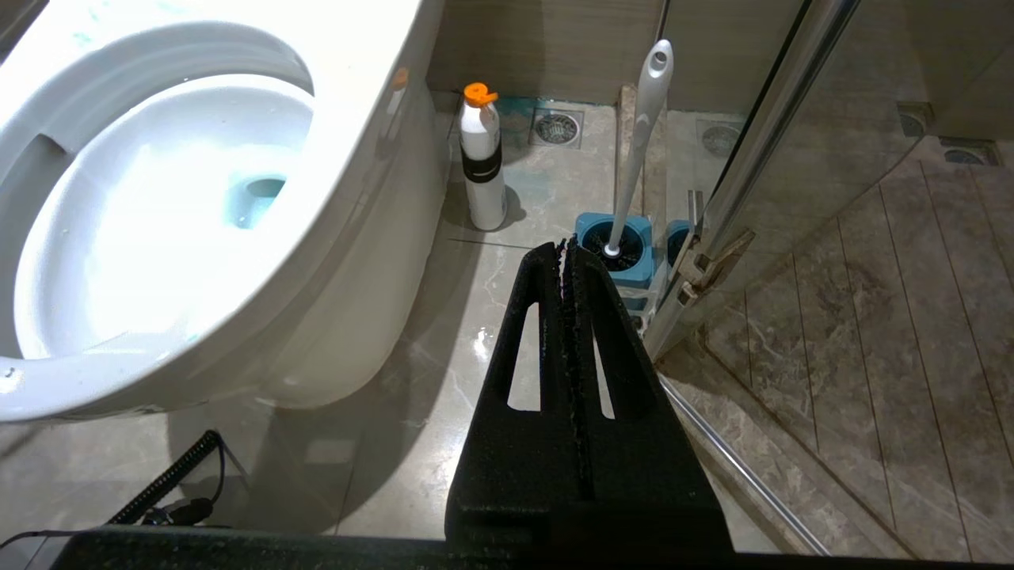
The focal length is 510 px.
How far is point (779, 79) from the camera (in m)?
0.301
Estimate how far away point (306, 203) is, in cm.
41.2
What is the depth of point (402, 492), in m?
0.684
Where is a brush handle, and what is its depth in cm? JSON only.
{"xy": [656, 70], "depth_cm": 43.6}
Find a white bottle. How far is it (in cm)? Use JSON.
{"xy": [480, 119], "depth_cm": 68.0}
